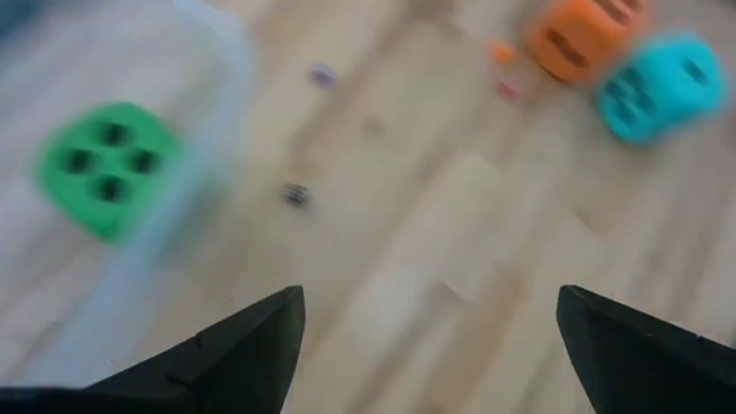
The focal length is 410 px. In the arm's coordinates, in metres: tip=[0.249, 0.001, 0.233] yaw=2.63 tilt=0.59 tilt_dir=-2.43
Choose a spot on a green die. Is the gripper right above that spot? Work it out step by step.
Green die: pixel (110, 157)
Spot straight below the gripper: (345, 309)
Error right in the image ≈ -0.157 m
Error up in the image ≈ 0.091 m
Image right, in the arm's axes = (cos(yaw), sin(yaw)) = (cos(2.63), sin(2.63)) = (-0.872, 0.490)
Image up, in the arm's axes = (-sin(yaw), cos(yaw)) = (-0.490, -0.872)
Move = error right × image right + error up × image up = -0.157 × (-0.872, 0.490) + 0.091 × (-0.490, -0.872) = (0.092, -0.156) m
Target = tip + move = (0.249, 0.001) + (0.092, -0.156) = (0.341, -0.155) m
Distance to move = √(0.092² + (-0.156)²) = 0.181 m
Lined up (within 0.02 m)? 0.181 ≥ 0.02, so no
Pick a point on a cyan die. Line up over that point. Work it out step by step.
Cyan die: pixel (667, 88)
Spot straight below the gripper: (345, 309)
Error right in the image ≈ 0.291 m
Error up in the image ≈ 0.205 m
Image right, in the arm's axes = (cos(yaw), sin(yaw)) = (cos(2.63), sin(2.63)) = (-0.872, 0.490)
Image up, in the arm's axes = (-sin(yaw), cos(yaw)) = (-0.490, -0.872)
Move = error right × image right + error up × image up = 0.291 × (-0.872, 0.490) + 0.205 × (-0.490, -0.872) = (-0.354, -0.036) m
Target = tip + move = (0.249, 0.001) + (-0.354, -0.036) = (-0.105, -0.035) m
Distance to move = √((-0.354)² + (-0.036)²) = 0.356 m
Already lined up (within 0.02 m)? 0.356 ≥ 0.02, so no
